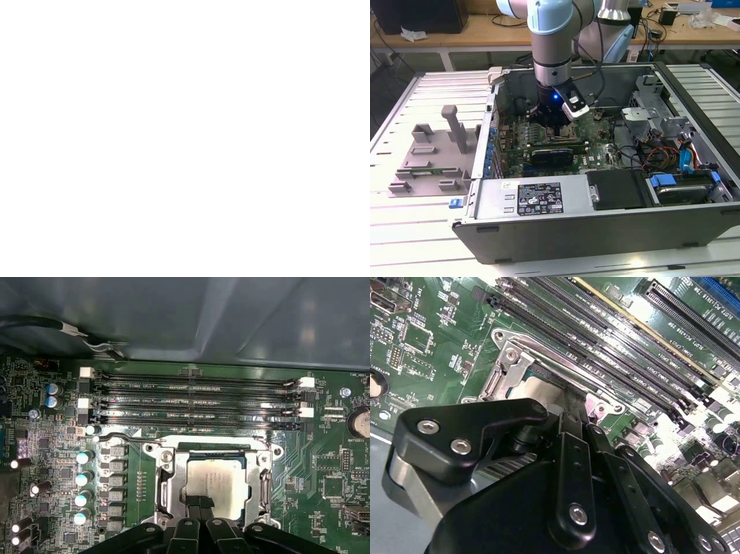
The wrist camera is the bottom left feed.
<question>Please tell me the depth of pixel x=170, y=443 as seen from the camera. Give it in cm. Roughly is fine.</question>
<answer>17</answer>
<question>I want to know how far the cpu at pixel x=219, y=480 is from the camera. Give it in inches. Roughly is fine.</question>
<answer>6</answer>
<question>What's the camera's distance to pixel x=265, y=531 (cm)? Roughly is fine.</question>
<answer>10</answer>
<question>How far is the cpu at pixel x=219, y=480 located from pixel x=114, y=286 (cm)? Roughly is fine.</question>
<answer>13</answer>
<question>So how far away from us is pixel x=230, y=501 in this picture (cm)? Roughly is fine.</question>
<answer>16</answer>
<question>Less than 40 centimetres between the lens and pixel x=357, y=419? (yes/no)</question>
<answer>Yes.</answer>
